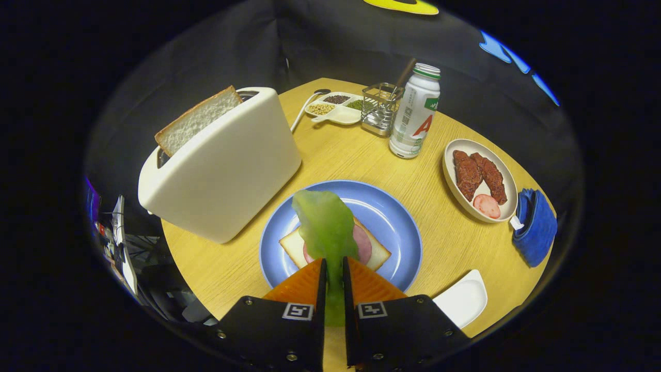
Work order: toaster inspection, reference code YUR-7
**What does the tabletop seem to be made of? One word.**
Wood

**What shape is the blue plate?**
Round, like a circle

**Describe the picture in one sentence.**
A gripper holds a green leaf over a slice of bread with a pink filling on a blue plate, on a table with a white toaster, a can-like bottle and dishes of food.

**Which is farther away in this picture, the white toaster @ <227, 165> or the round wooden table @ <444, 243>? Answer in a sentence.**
Comparing the round wooden table @ <444, 243> and the white toaster @ <227, 165>, the more distant object is the round wooden table.

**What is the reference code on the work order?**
The reference code is YUR-7.

